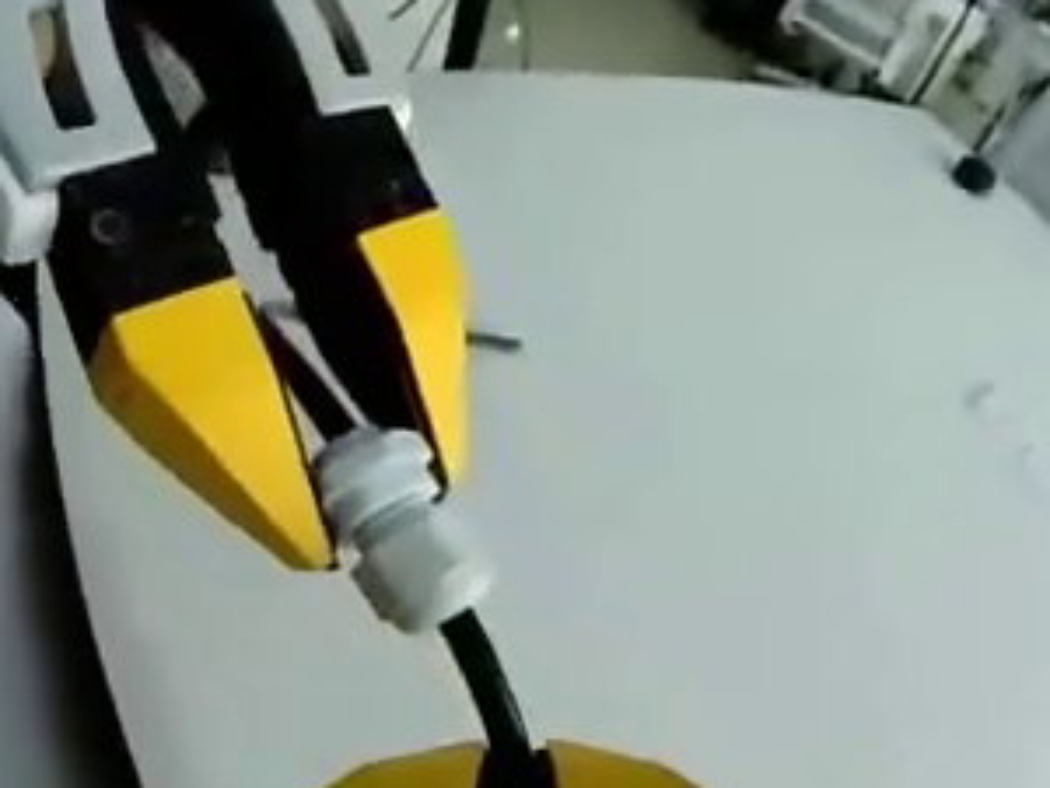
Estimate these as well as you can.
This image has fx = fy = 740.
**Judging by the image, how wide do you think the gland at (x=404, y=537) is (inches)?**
about 0.7 in

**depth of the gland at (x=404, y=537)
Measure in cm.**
about 10.9 cm

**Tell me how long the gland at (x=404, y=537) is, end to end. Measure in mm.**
about 32 mm

